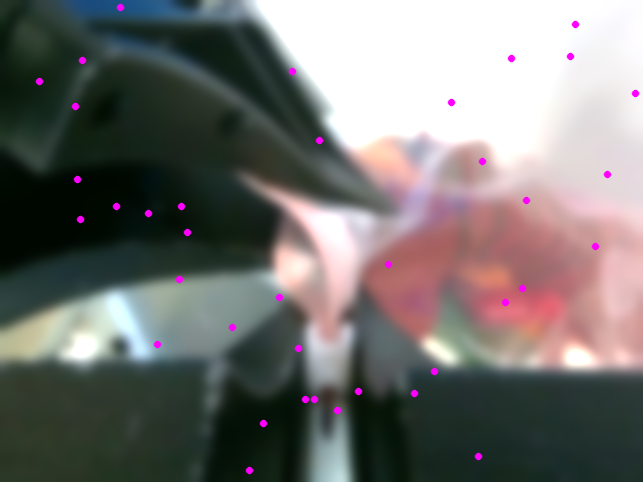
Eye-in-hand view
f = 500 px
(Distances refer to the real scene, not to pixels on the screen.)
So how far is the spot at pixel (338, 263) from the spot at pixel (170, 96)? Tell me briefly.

About 6.0 centimetres, straight-line.

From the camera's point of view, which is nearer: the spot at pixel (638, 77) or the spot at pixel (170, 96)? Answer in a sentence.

The spot at pixel (170, 96) is nearer.

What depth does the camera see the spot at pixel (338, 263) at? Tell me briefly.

12.8 centimetres from the camera.

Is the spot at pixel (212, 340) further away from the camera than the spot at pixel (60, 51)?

Yes

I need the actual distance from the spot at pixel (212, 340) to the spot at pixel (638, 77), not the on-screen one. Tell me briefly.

Approximately 56.3 centimetres.

